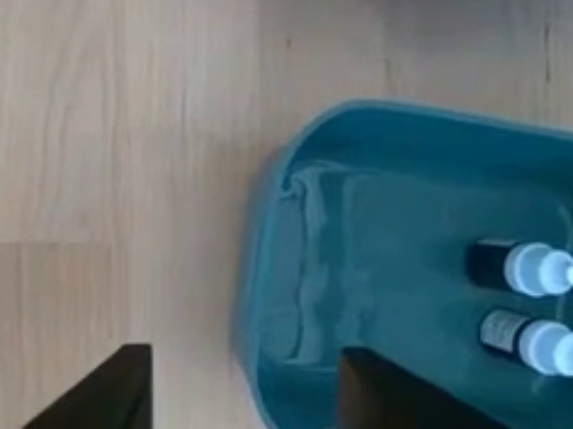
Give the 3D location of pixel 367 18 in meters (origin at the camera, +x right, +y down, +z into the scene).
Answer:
(0.028, -0.070, 0.293)

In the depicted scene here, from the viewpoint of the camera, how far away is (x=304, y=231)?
0.285 metres

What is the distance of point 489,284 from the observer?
30.1 cm

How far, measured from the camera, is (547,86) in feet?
1.040

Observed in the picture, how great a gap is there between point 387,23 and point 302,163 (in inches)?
2.42

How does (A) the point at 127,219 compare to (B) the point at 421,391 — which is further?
(A) the point at 127,219

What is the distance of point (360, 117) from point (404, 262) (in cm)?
8.0

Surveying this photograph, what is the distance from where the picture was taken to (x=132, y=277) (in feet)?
0.880

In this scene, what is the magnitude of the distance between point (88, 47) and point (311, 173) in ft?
0.292

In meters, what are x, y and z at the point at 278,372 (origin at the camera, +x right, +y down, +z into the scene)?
(-0.004, 0.056, 0.280)

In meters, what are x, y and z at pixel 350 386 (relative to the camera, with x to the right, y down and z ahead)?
(0.008, 0.021, 0.099)

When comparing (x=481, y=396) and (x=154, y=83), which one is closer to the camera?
(x=154, y=83)

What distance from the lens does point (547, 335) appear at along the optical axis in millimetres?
278

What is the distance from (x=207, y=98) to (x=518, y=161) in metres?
0.107

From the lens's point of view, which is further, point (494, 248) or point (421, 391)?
point (494, 248)

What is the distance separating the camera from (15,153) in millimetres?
254

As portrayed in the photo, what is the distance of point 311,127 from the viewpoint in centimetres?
22.3

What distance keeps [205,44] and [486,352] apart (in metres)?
0.156

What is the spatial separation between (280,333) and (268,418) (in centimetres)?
6.2

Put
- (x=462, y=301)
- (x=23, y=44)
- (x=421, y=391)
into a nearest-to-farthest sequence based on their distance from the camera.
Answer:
1. (x=421, y=391)
2. (x=23, y=44)
3. (x=462, y=301)

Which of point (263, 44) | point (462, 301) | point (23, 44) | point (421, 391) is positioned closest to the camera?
point (421, 391)

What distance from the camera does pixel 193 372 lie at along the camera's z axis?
0.276 metres

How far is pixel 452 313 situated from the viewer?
0.305m
